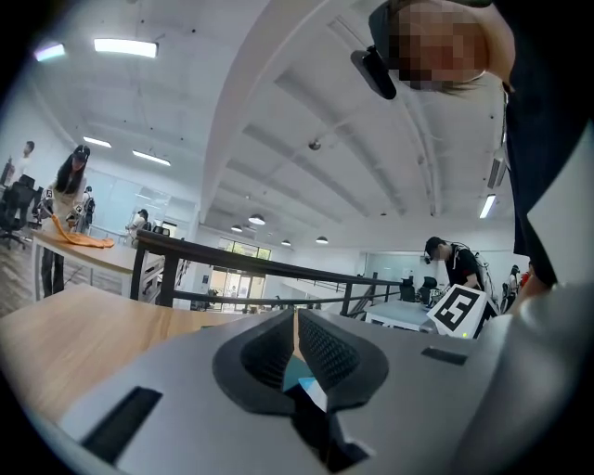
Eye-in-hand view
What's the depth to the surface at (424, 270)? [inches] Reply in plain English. In camera coordinates, the surface at (424, 270) has a depth of 171.5in.
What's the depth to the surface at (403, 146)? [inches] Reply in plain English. In camera coordinates, the surface at (403, 146) has a depth of 85.0in.
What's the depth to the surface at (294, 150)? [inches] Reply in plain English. In camera coordinates, the surface at (294, 150) has a depth of 124.7in.
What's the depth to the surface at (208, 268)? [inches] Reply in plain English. In camera coordinates, the surface at (208, 268) has a depth of 222.8in.
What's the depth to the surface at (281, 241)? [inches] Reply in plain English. In camera coordinates, the surface at (281, 241) has a depth of 251.1in.
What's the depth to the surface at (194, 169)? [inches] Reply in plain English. In camera coordinates, the surface at (194, 169) has a depth of 145.9in.
